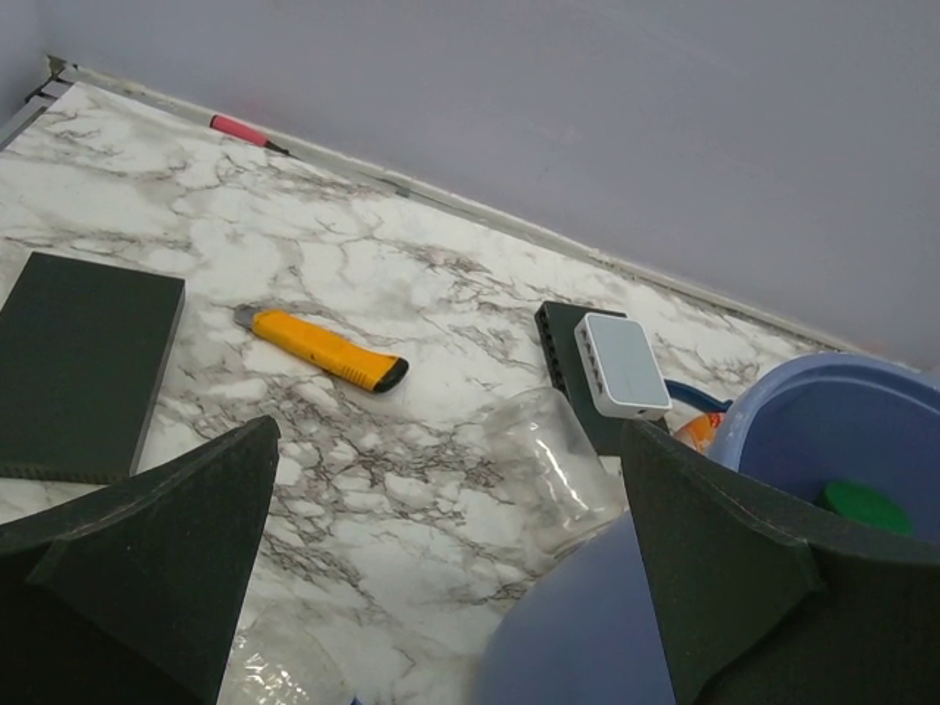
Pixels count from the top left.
- With pixel x growing to the right, is the flat black rectangle's x-coordinate smaller or larger than the gripper's in the camera image?
= smaller
- To remove the flat black rectangle from the shot by discarding one half, left or right, which half goes?
= left
